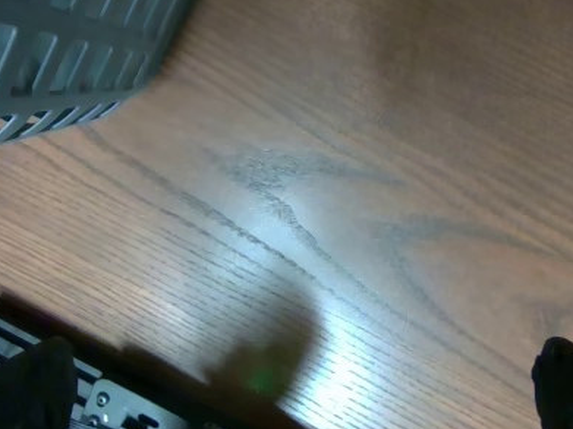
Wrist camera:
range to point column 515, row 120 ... 11.1 in.
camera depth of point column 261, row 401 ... 13.7 in.
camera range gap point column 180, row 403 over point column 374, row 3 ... 2.4 in.
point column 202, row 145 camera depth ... 12.4 in.
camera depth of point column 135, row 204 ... 13.1 in.
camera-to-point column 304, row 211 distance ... 12.4 in.
